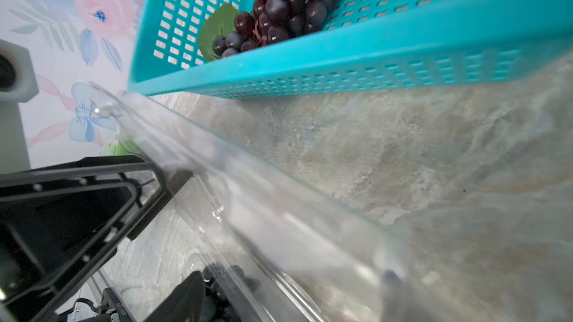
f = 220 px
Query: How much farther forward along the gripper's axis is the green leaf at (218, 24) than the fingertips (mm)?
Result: 223 millimeters
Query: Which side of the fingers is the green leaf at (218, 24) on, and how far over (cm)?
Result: Left: 9.6 centimeters
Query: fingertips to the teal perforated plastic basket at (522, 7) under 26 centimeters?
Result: Yep
